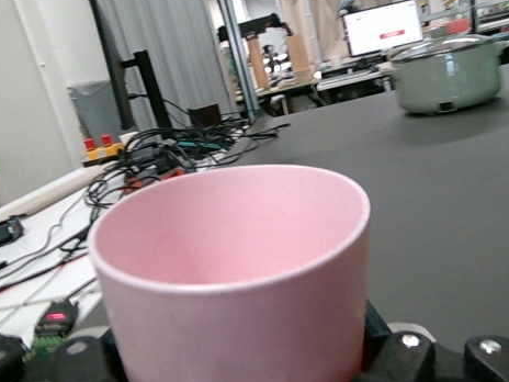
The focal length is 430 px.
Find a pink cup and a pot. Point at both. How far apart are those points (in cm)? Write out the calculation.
Pink cup: at (232, 270), depth ≈ 14.0 cm
Pot: at (449, 74), depth ≈ 93.0 cm
Gap in the image plane ≈ 43.4 cm
Depth gap = 93.0 - 14.0 = 79.0 cm
Total distance = sqrt(gap in the image plane^2 + depth gap^2) = sqrt(43.4^2 + 79.0^2) = 90.1 cm
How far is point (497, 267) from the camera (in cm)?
35.7
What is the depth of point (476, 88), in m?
0.935
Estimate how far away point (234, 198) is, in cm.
13.8
